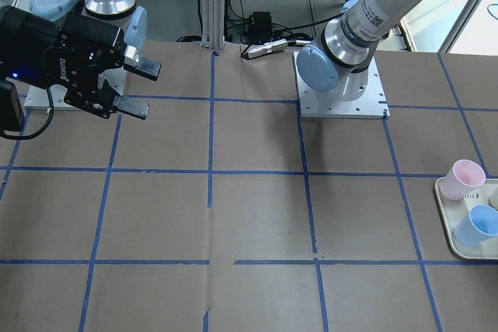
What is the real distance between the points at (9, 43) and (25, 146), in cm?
65.5
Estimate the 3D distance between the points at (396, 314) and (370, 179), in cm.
34.1
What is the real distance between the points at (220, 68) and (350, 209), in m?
0.569
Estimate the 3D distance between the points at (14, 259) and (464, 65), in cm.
136.1
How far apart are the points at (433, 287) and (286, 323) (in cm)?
33.4
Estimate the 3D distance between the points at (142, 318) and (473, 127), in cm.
100.3
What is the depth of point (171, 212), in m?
0.910
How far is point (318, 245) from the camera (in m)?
0.886
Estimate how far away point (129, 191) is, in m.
0.935
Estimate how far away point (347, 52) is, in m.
0.845
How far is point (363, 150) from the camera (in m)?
1.031
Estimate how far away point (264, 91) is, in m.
1.106
